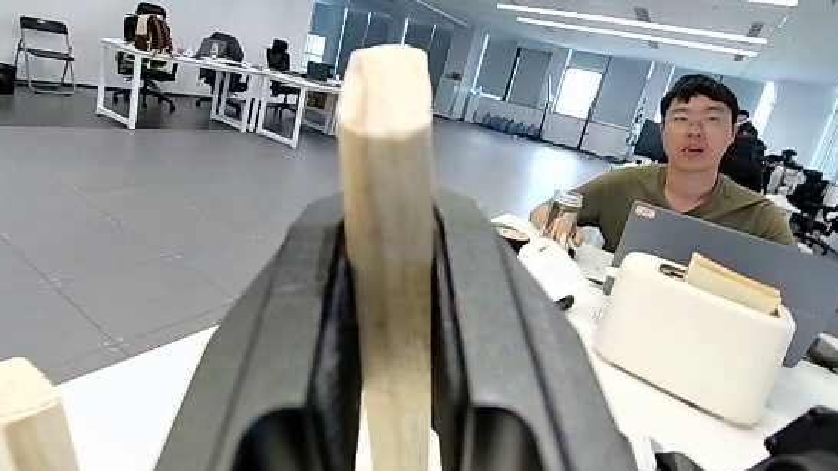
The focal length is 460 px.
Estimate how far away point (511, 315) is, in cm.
6.1
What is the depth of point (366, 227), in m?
0.069
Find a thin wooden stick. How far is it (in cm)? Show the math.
Location: (401, 336)
Edge pixels: (353, 273), (430, 271)
Size in the image = √((430 − 353)² + (273 − 271)²) = 77 px
Real size ≈ 1.2 cm
Distance from the camera = focal length × real size / size in the image = 460 × 1.2 / 77 = 7.2 cm
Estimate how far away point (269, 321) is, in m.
0.060
